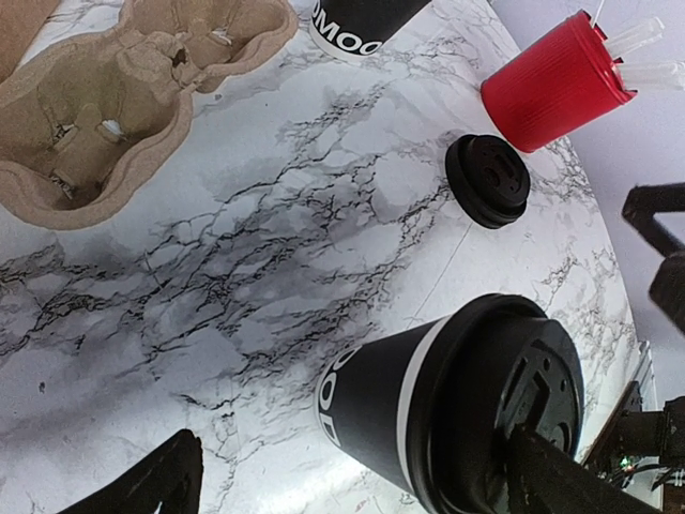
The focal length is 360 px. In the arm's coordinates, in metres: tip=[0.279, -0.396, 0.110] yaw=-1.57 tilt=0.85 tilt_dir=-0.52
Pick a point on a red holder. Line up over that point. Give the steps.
Red holder: at (562, 82)
Where the gripper would land: (260, 411)
Error right in the picture ≈ 0.243 m
Error up in the picture ≈ 0.273 m
Picture right, in the arm's axes = (cos(yaw), sin(yaw)) = (cos(-1.57), sin(-1.57)) = (0.001, -1.000)
Picture up, in the arm's axes = (-sin(yaw), cos(yaw)) = (1.000, 0.001)
Move = error right × picture right + error up × picture up = 0.243 × (0.001, -1.000) + 0.273 × (1.000, 0.001) = (0.273, -0.243) m
Target = tip + move = (0.279, -0.396) + (0.273, -0.243) = (0.552, -0.639) m
Distance to move = √(0.273² + (-0.243)²) = 0.365 m
Lined up before the move (within 0.02 m)? 0.365 ≥ 0.02, so no
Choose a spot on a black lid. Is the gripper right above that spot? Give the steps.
Black lid: at (488, 177)
Where the gripper would land: (260, 411)
Error right in the picture ≈ 0.174 m
Error up in the picture ≈ 0.172 m
Picture right, in the arm's axes = (cos(yaw), sin(yaw)) = (cos(-1.57), sin(-1.57)) = (0.001, -1.000)
Picture up, in the arm's axes = (-sin(yaw), cos(yaw)) = (1.000, 0.001)
Move = error right × picture right + error up × picture up = 0.174 × (0.001, -1.000) + 0.172 × (1.000, 0.001) = (0.172, -0.174) m
Target = tip + move = (0.279, -0.396) + (0.172, -0.174) = (0.451, -0.570) m
Distance to move = √(0.172² + (-0.174)²) = 0.245 m
Lined up (within 0.02 m)? 0.245 ≥ 0.02, so no
